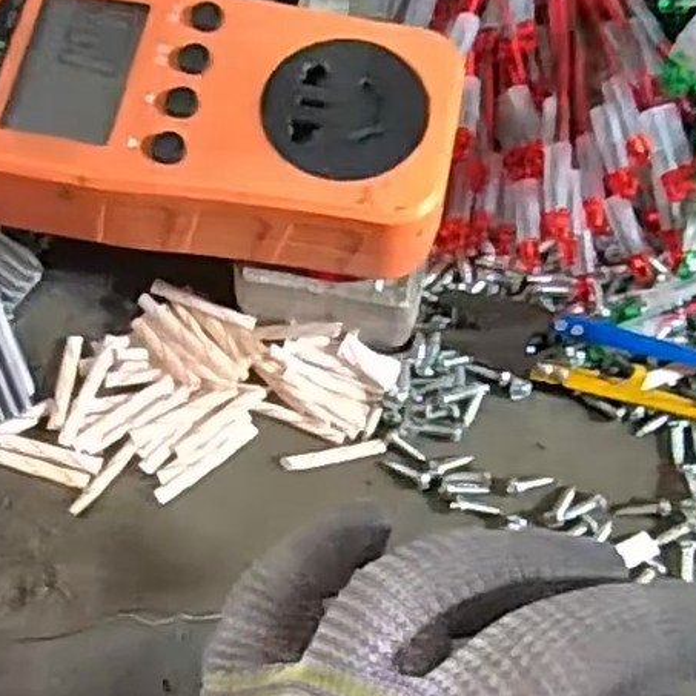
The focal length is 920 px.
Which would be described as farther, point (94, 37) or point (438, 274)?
point (438, 274)

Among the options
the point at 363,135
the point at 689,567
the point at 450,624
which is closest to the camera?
the point at 450,624

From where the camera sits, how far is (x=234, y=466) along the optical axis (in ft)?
0.87

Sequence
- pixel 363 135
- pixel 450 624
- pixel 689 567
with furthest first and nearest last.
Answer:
pixel 689 567
pixel 363 135
pixel 450 624

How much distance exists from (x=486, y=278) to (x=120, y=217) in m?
0.11

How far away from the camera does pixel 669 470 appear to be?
279 millimetres

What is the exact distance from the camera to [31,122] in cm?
23.7

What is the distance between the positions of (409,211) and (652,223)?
9.5cm

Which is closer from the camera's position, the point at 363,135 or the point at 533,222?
the point at 363,135

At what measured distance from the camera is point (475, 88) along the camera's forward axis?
0.27 m

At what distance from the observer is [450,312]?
0.930ft

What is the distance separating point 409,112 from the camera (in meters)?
0.24

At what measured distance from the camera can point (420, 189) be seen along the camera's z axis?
0.23 meters

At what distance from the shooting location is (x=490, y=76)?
28.4 centimetres

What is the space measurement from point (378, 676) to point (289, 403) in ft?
0.42

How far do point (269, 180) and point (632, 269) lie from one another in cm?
11.7

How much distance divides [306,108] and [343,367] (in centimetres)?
7.6

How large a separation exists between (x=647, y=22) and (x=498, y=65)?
0.169 ft

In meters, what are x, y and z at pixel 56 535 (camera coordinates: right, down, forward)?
(-0.084, 0.054, 0.255)

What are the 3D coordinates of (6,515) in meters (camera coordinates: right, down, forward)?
(-0.099, 0.048, 0.257)

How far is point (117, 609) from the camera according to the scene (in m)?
0.25

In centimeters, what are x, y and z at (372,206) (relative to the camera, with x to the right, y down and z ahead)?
(0.6, -3.4, 22.9)
